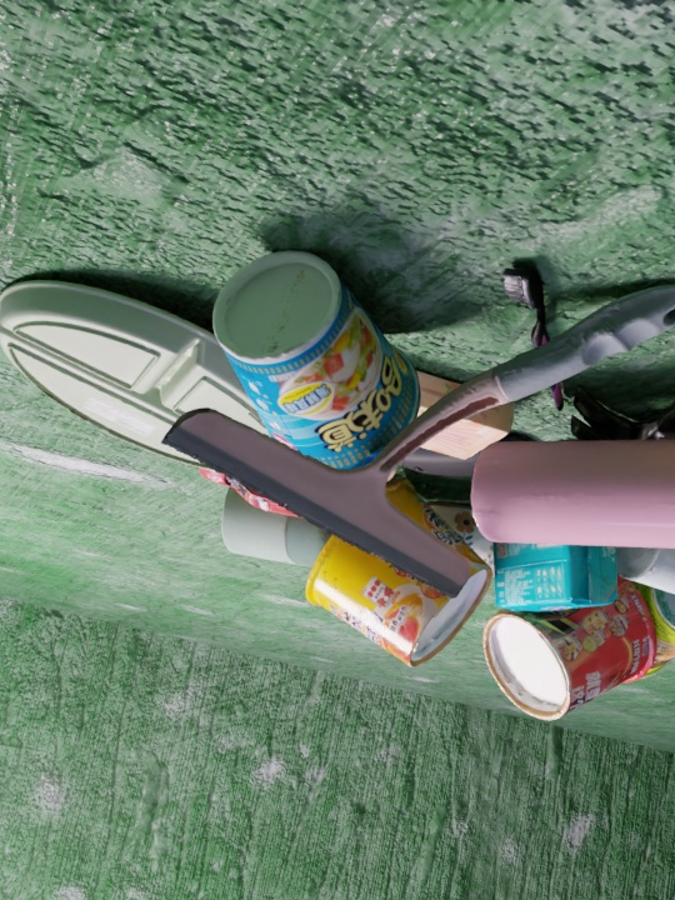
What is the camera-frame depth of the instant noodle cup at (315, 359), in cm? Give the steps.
Edges: (232, 275), (377, 454)
Actual span across the line of sight ≈ 12.7 cm
Span in the image = √((377 − 232)² + (454 − 275)²) = 230 px
Focal length ≈ 1150 px
Depth = focal length × actual span / span in the image = 1150 × 12.7 / 230 = 63.5 cm
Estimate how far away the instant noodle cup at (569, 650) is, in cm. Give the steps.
Edges: (487, 667), (653, 624)
Actual span across the line of sight ≈ 15.9 cm
Span in the image = √((653 − 487)² + (667 − 624)²) = 171 px
Depth = focal length × actual span / span in the image = 1150 × 15.9 / 171 = 106.9 cm
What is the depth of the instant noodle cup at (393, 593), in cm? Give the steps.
Edges: (460, 508), (374, 643)
Actual span across the line of sight ≈ 13.8 cm
Span in the image = √((460 − 374)² + (643 − 508)²) = 160 px
Depth = focal length × actual span / span in the image = 1150 × 13.8 / 160 = 99.2 cm
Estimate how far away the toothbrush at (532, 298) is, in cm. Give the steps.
Edges: (506, 268), (563, 408)
Actual span across the line of sight ≈ 8.6 cm
Span in the image = √((563 − 506)² + (408 − 268)²) = 151 px
Depth = focal length × actual span / span in the image = 1150 × 8.6 / 151 = 65.5 cm
